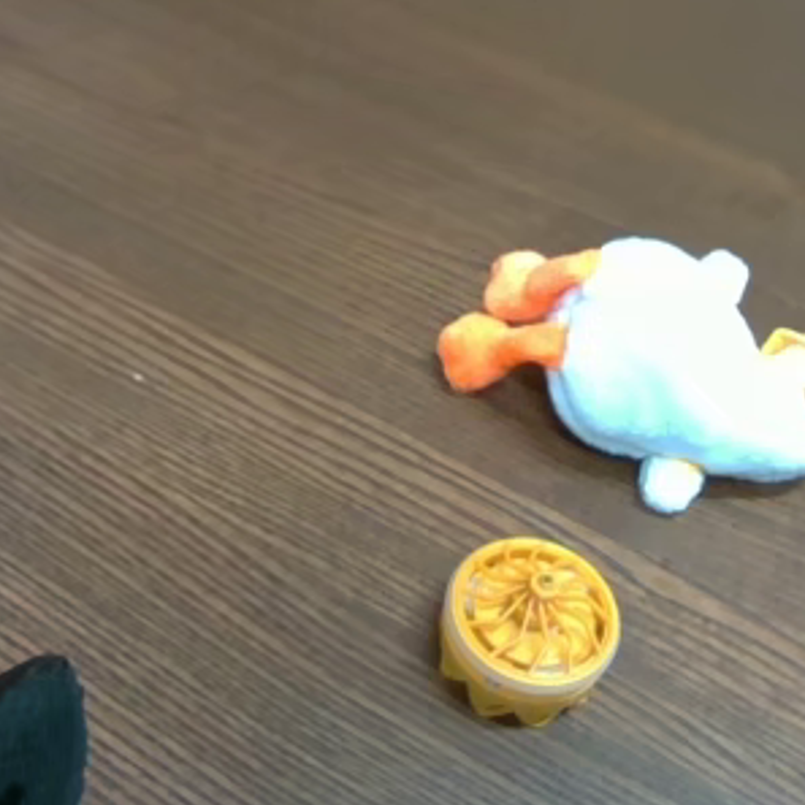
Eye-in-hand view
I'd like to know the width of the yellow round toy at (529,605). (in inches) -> 2 inches
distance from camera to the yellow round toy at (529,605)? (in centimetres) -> 25 centimetres
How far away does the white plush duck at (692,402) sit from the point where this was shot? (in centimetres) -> 31 centimetres
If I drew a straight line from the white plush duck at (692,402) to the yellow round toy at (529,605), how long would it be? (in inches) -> 4 inches
